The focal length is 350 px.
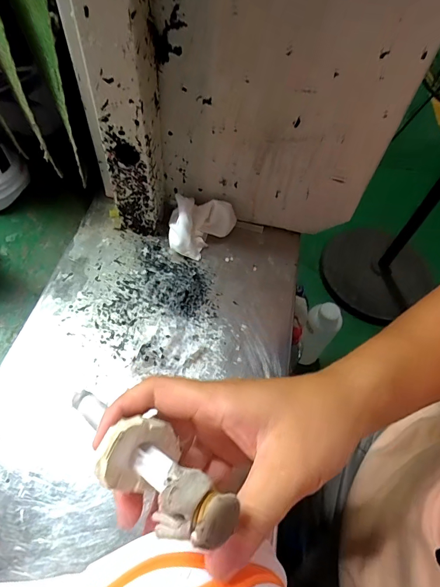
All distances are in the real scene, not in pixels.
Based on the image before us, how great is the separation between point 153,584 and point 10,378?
0.196 m

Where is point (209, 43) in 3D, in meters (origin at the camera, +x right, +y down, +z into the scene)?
(-0.008, -0.178, 0.253)

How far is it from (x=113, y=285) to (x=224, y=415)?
0.203m

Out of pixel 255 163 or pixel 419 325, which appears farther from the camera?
pixel 255 163

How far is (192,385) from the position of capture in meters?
0.195

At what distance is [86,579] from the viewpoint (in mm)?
168

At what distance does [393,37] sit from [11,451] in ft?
1.261

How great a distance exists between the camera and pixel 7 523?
0.768ft

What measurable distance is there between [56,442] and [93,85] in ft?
0.860

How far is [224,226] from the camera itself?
1.207ft

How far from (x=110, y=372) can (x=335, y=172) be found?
265 millimetres

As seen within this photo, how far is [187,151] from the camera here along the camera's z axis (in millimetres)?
333

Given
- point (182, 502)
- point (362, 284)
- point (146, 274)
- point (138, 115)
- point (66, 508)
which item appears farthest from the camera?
point (362, 284)

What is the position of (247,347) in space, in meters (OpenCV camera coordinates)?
(0.024, 0.048, 0.317)

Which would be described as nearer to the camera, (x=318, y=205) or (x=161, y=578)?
(x=161, y=578)

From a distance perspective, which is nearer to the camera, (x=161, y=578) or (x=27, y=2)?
(x=161, y=578)

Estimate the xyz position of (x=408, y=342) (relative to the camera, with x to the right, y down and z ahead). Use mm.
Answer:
(124, 32, 234)

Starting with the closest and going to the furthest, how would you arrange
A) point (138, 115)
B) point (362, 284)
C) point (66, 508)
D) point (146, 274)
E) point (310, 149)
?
point (66, 508) < point (138, 115) < point (310, 149) < point (146, 274) < point (362, 284)

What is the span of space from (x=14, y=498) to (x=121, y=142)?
0.901ft

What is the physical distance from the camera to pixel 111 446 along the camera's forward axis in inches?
6.66

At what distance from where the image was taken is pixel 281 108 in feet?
0.936

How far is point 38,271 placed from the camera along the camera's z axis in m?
0.375

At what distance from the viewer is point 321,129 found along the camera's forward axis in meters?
0.291
